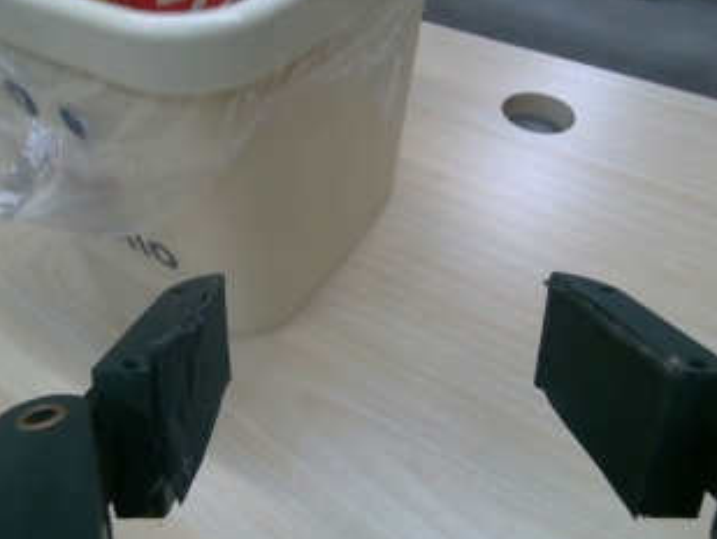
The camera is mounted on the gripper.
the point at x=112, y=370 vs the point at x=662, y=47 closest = the point at x=112, y=370
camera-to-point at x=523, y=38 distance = 172.6 cm
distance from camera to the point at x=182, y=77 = 12.0 cm
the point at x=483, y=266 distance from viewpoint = 26.4 cm
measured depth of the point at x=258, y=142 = 15.4 cm
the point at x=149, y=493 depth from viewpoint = 6.7 cm
